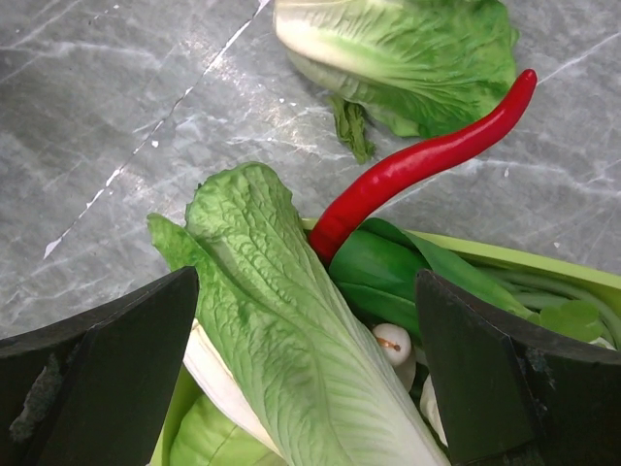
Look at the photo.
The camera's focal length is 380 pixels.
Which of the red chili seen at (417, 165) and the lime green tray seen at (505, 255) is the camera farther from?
The lime green tray sits farther back.
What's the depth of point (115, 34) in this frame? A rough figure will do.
343 millimetres from the camera.
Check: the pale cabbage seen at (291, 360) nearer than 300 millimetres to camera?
yes
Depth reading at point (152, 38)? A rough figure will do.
341 millimetres or so.
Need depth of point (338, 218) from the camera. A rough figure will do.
Roughly 234 millimetres.
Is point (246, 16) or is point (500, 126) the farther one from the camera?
It's point (246, 16).
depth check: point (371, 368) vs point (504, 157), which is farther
Point (504, 157) is the farther one.
